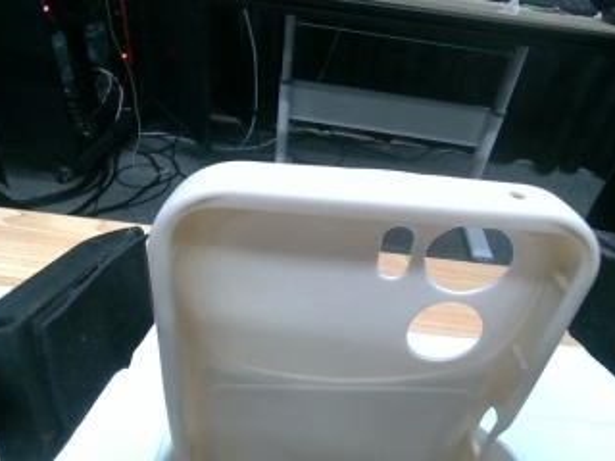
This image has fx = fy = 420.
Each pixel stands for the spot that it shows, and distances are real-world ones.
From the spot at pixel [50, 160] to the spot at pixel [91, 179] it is 164 mm.
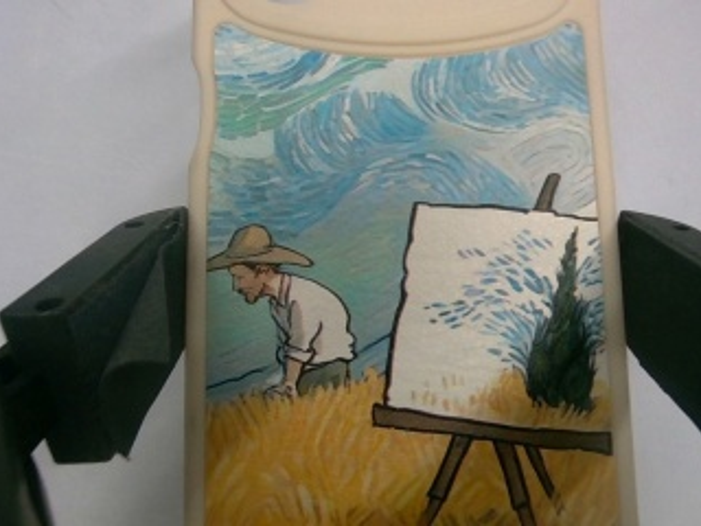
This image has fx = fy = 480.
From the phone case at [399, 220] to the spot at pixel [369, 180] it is 9 mm.
